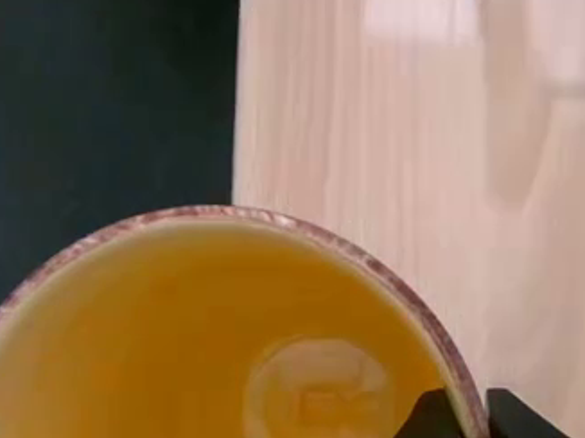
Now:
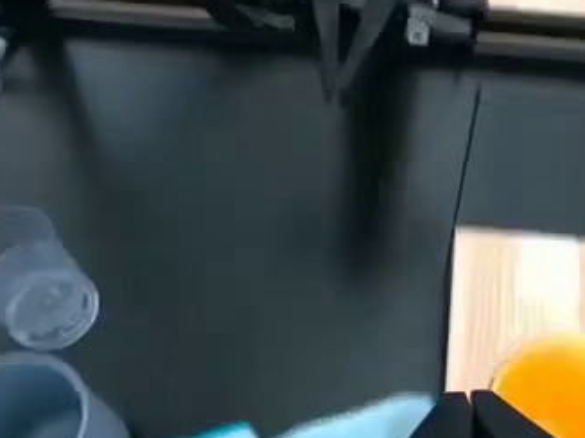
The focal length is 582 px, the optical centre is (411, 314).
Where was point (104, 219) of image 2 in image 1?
out of view
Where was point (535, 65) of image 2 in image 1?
out of view
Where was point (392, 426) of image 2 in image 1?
hidden
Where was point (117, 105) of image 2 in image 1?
out of view
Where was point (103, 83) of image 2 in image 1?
out of view
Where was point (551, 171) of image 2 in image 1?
out of view
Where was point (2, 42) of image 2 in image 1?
out of view
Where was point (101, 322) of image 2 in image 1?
out of view
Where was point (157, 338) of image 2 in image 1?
out of view
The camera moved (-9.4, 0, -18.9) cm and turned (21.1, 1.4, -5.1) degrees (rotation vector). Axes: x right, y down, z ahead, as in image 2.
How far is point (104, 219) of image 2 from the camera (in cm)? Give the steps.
In image 1: out of view, so can't triangulate
Depth ≈ 48.5 cm
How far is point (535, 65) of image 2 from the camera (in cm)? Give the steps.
In image 1: out of view, so can't triangulate
Depth ≈ 60.8 cm
